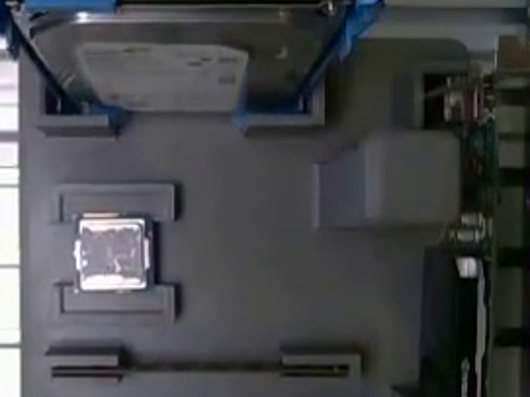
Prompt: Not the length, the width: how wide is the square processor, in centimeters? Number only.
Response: 3

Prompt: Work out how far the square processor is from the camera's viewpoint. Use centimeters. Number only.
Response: 36

